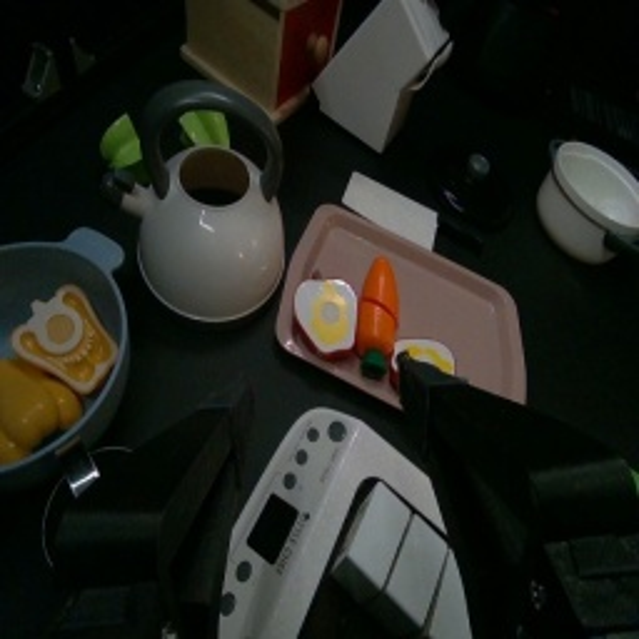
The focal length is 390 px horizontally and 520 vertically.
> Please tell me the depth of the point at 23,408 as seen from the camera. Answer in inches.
9.5 in
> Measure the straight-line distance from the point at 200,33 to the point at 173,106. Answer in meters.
0.295 m
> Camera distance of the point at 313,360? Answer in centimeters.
33.4 cm
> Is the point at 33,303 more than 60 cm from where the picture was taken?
no
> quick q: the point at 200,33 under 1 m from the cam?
yes
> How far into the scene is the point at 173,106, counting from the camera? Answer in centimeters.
25.3 cm
